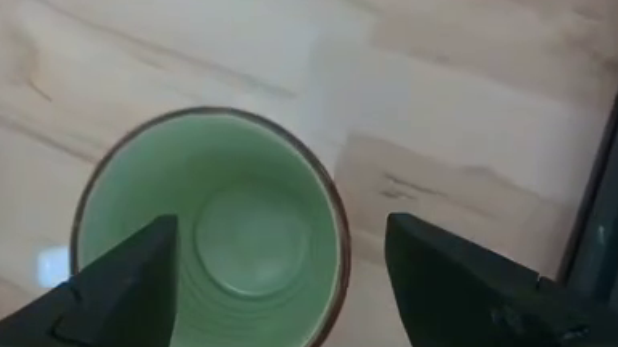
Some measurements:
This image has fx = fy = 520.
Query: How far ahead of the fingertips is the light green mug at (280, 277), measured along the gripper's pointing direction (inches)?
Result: 4.5 inches
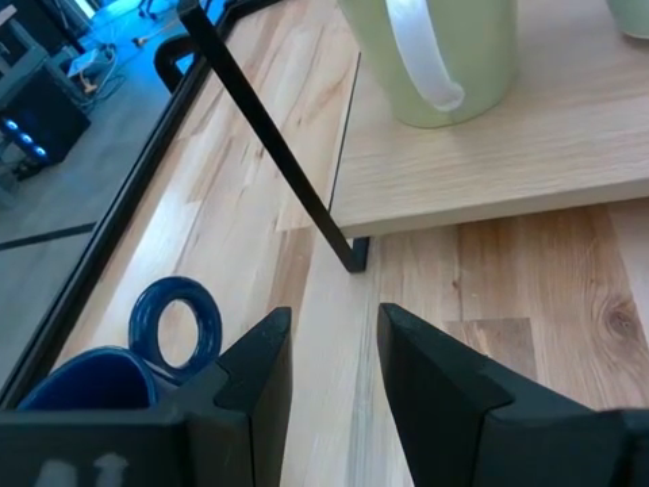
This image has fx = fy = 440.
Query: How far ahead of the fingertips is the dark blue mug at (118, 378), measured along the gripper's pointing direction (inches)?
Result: 3.2 inches
